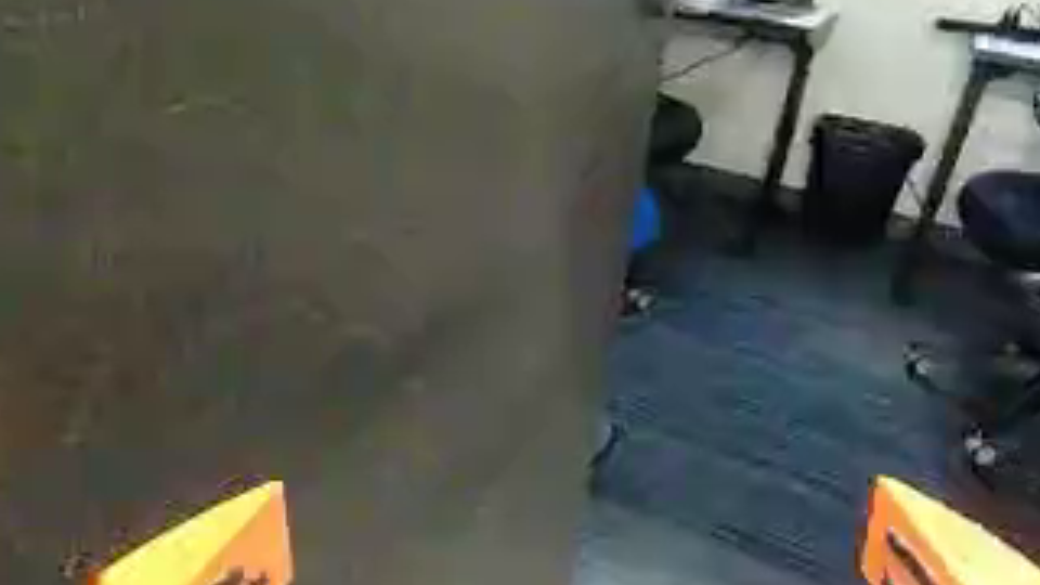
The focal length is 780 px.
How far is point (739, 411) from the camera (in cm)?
183.7
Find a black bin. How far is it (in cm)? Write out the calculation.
Pixel: (866, 160)
Opposite edges: (850, 242), (872, 120)
Size in pixels = sqrt((872 - 850)**2 + (242 - 120)**2) = 124 px
Real size ~ 43.2 cm
Depth = focal length * real size / size in pixels = 780 * 43.2 / 124 = 271.7 cm
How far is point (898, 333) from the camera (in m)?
2.263
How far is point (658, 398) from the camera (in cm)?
184.8
